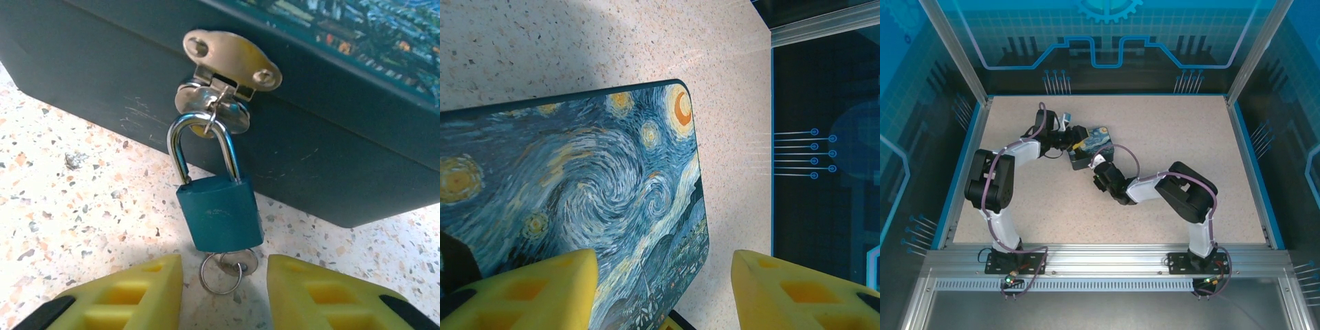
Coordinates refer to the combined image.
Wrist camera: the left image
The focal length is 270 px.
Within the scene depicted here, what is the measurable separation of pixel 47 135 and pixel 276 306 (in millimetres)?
105

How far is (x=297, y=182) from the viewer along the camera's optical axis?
10.0cm

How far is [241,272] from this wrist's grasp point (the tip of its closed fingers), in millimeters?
14

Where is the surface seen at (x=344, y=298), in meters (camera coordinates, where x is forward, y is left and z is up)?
(0.069, -0.032, -0.034)

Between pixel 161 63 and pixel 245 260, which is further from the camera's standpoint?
pixel 245 260

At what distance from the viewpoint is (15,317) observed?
8.2 cm

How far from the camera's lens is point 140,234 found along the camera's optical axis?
100 millimetres

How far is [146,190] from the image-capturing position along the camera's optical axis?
0.353 ft

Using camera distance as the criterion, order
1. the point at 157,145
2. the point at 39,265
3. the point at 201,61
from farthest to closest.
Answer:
1. the point at 157,145
2. the point at 39,265
3. the point at 201,61

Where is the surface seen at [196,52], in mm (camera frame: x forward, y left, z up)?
(60, 5, 26)

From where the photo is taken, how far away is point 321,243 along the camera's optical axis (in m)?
0.12

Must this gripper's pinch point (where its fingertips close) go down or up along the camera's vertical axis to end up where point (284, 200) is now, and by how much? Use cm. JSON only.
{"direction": "up", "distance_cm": 2.0}

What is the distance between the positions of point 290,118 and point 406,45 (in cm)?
3.0

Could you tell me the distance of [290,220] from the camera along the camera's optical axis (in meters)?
0.12

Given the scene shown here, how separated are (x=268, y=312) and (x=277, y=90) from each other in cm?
8.2

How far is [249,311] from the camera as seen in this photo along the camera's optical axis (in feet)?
0.33

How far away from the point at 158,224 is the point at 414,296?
4.62 inches

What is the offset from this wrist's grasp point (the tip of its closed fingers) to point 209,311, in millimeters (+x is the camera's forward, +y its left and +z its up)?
(3, 6, -17)

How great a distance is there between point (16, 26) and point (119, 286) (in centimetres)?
7.9

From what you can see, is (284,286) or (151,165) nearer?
(284,286)

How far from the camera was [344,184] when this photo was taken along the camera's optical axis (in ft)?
0.30

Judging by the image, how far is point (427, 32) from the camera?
0.211 ft

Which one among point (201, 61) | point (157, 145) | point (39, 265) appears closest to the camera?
point (201, 61)

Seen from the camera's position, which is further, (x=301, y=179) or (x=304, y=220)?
(x=304, y=220)

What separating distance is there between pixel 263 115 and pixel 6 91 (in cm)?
10.7

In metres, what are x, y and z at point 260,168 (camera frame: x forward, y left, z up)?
(0.100, -0.015, 0.000)

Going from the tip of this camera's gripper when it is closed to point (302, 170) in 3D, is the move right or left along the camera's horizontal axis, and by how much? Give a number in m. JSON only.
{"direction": "right", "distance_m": 0.026}
